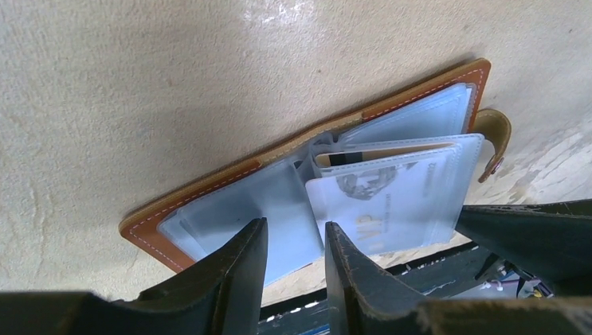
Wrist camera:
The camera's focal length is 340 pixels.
The surface at (317,249) sits 191 millimeters from the camera.
The surface at (123,159) sits 113 millimeters from the camera.
The surface at (4,131) lies at roughly 94 millimeters from the camera.
